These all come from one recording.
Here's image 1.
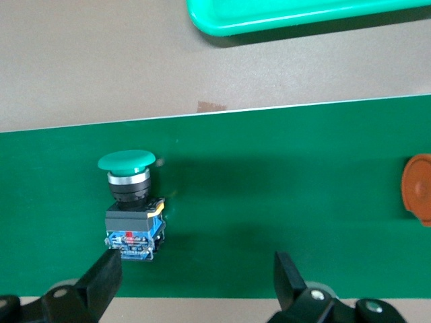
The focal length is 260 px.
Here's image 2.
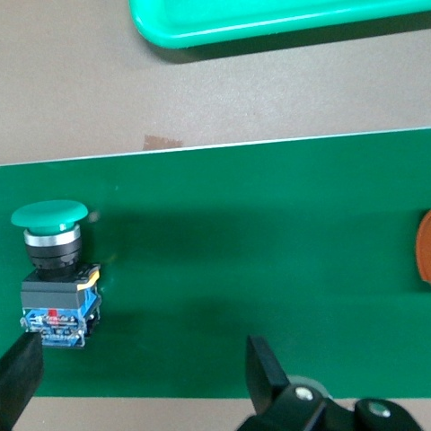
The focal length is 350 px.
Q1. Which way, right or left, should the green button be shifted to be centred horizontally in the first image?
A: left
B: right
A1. B: right

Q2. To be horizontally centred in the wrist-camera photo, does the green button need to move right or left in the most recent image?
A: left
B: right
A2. B: right

